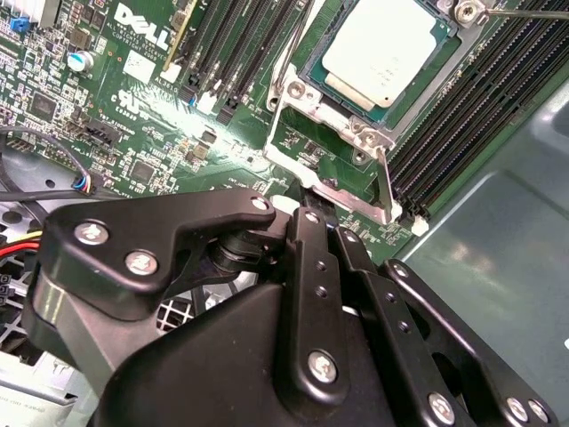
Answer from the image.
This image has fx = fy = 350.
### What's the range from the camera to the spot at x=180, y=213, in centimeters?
9.2 centimeters

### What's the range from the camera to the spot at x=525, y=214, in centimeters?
16.4 centimeters

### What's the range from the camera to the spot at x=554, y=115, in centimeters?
18.0 centimeters

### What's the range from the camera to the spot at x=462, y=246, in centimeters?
18.9 centimeters

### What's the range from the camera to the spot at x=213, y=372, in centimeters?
6.0 centimeters

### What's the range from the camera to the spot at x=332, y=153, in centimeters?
19.7 centimeters

